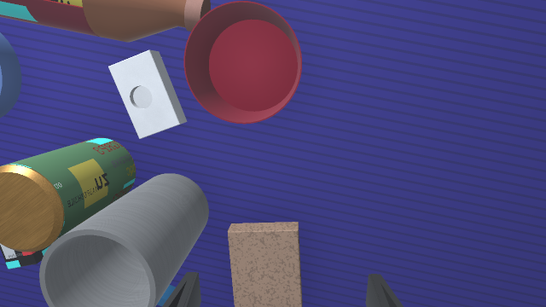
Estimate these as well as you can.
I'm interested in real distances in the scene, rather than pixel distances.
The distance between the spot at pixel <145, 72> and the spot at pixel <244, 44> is 9.3 centimeters.
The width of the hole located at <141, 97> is 2.1 centimeters.
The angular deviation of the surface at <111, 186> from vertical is 0 degrees.
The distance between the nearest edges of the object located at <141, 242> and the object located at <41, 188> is 0.7 centimeters.
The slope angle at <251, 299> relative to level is 0 degrees.
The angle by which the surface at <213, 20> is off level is 87 degrees.
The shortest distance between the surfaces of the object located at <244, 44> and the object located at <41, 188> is 10.7 centimeters.
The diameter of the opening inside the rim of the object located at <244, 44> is 8.9 centimeters.
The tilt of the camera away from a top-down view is 13 degrees.
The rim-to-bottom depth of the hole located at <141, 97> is 0.7 centimeters.
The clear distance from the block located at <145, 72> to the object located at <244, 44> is 3.8 centimeters.
